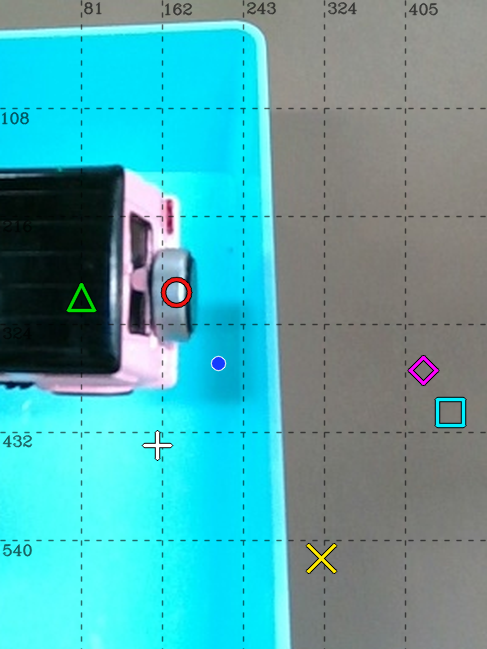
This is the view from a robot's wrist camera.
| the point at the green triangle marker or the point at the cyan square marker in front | The point at the green triangle marker |
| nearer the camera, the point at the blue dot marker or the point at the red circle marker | The point at the red circle marker |
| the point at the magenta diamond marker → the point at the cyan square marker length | 2.3 cm |
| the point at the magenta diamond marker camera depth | 31.9 cm |
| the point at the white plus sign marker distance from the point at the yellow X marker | 9.1 cm |
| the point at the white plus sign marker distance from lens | 31.3 cm |
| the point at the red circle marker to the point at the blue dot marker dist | 18.5 cm |
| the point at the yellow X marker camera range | 28.5 cm |
